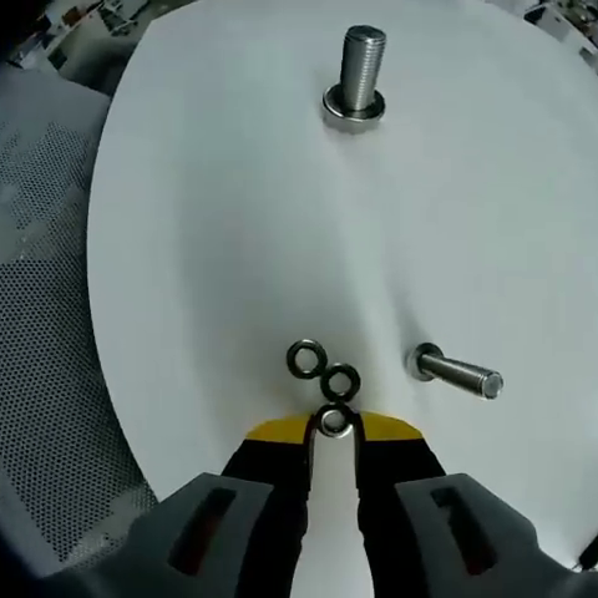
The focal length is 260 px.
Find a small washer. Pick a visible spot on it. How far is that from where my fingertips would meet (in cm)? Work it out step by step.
Where the fingertips would meet: pixel (344, 406), depth: about 12.8 cm
Small washer: pixel (340, 368), depth: about 12.4 cm
Ahead = object depth - fingertip depth = 12.4 - 12.8 = -0.4 cm
Right of the fingertips: about -0.2 cm
Down from the fingertips: about -2.2 cm
Distance = sqrt(ahead^2 + right^2 + down^2) = sqrt((-0.4)^2 + (-0.2)^2 + (-2.2)^2) = 2.2 cm
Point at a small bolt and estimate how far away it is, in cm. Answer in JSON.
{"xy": [354, 105], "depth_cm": 11.5}
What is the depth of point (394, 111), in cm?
13.8
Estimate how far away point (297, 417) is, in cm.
9.8
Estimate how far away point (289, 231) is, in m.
0.130
